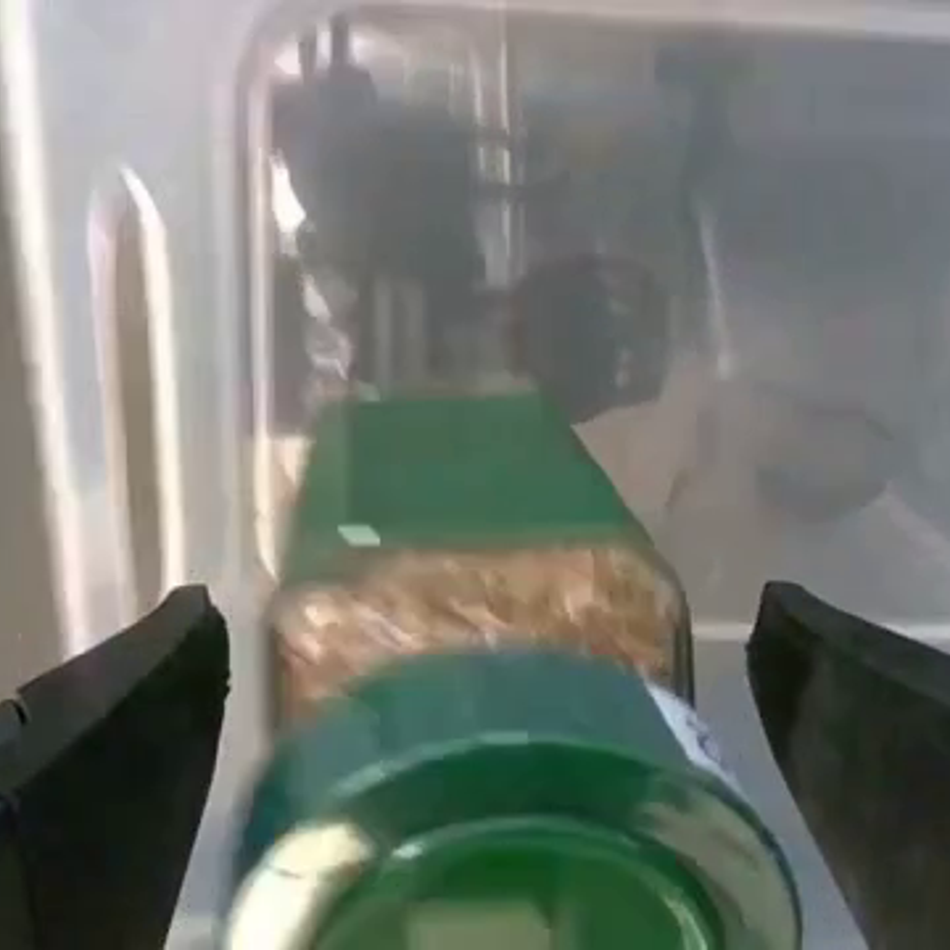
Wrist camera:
- the white plastic bin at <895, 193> distance (gripper tips) (centimeters): 11.8
- gripper tip distance to the green-lidded jar at <497, 806> (centimeters): 4.7
